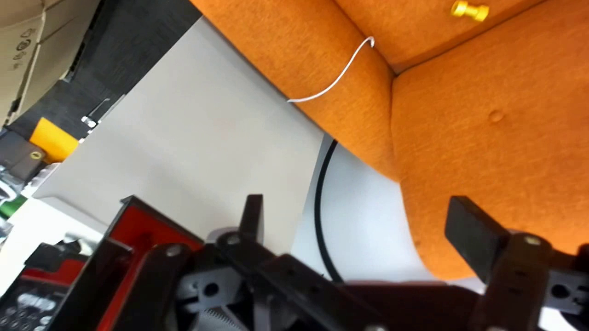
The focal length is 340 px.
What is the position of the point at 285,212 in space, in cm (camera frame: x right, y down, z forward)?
(-2.1, 10.2, 76.9)

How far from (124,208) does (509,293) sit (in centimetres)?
31.6

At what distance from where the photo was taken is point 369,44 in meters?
0.831

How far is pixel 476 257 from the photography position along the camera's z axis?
136 mm

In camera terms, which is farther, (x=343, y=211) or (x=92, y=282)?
(x=343, y=211)

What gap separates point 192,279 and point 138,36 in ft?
6.273

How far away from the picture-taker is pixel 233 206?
0.688 metres

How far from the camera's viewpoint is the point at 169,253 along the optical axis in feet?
0.342

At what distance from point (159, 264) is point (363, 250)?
759 millimetres

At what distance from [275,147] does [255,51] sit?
0.233 meters

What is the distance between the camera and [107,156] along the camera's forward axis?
0.559 metres

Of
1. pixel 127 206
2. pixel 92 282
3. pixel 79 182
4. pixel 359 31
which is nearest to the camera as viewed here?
pixel 92 282

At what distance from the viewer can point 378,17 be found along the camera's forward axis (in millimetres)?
776

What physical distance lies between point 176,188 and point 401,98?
55.8 centimetres

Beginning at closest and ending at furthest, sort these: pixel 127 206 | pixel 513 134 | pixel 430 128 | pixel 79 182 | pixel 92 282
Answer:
pixel 92 282 → pixel 127 206 → pixel 79 182 → pixel 513 134 → pixel 430 128

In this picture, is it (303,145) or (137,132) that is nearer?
(137,132)

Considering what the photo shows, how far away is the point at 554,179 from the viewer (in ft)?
1.735

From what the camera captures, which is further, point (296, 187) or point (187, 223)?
point (296, 187)

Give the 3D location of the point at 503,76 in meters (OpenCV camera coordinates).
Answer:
(0.393, -0.172, 0.637)

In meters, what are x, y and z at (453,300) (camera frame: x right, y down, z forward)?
(0.042, 0.036, 0.090)

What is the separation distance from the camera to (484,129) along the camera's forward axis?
0.633 m

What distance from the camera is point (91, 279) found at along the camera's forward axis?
0.279m

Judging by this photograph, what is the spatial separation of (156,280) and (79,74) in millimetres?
2024
